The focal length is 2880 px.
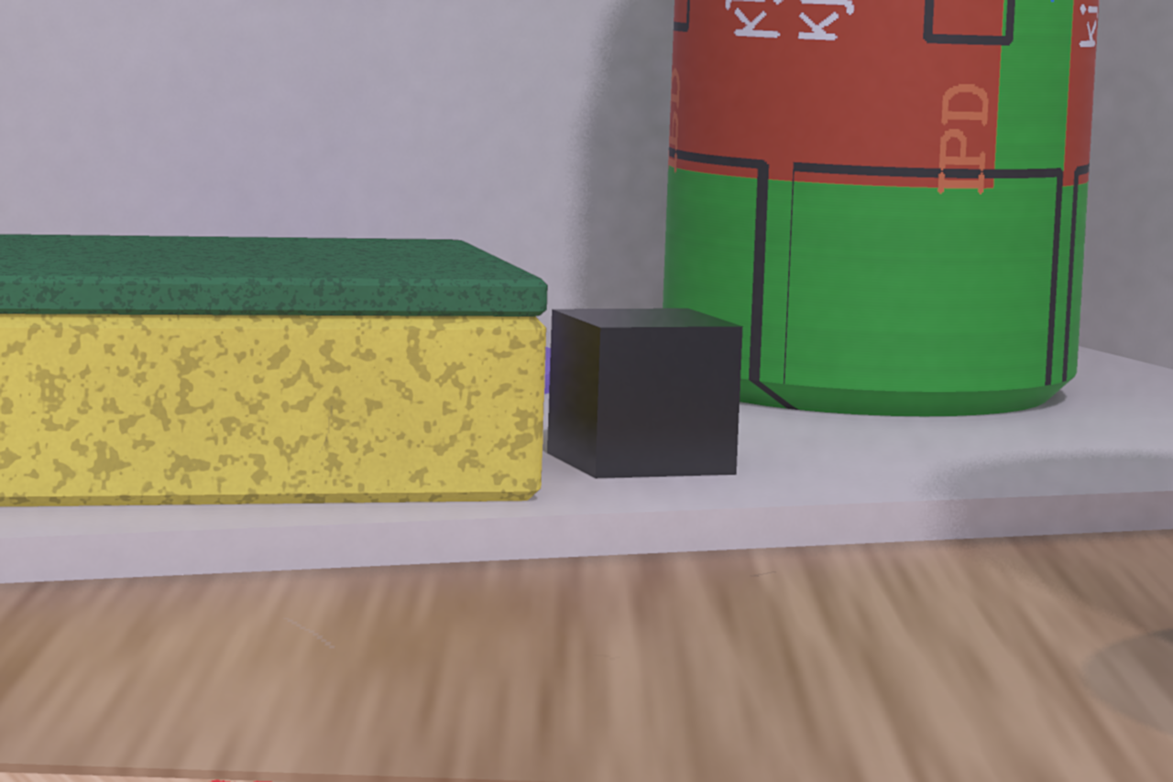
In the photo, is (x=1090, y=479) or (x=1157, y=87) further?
(x=1157, y=87)

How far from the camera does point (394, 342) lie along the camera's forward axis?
0.46 meters

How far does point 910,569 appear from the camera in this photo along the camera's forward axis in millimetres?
461

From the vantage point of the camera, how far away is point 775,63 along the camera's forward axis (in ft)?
1.87

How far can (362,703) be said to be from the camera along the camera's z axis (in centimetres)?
36.5

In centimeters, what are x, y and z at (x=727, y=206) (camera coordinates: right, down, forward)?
(2.8, -3.7, 58.0)

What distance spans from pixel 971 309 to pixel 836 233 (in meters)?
0.03

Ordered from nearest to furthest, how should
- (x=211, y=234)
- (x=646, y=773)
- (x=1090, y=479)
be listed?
(x=646, y=773) < (x=1090, y=479) < (x=211, y=234)

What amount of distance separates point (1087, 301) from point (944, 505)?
226mm

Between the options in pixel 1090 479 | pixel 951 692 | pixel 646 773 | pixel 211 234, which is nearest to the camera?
pixel 646 773

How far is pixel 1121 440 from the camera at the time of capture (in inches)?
21.92

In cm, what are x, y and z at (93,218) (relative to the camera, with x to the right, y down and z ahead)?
(-11.2, -3.9, 65.0)

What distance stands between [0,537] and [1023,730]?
157 millimetres

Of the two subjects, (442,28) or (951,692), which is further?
(442,28)

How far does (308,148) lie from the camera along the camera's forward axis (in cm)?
66.7

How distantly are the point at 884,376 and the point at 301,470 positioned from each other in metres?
0.15

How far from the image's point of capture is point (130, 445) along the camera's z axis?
0.45 meters

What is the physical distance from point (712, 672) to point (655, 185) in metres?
0.33

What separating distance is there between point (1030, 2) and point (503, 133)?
0.16 meters

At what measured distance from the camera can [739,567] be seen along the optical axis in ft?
1.50

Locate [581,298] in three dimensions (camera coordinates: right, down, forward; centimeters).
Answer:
(-0.1, -2.3, 69.8)

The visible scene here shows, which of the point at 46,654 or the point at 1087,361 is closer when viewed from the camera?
the point at 46,654

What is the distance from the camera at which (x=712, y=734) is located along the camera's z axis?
1.168ft
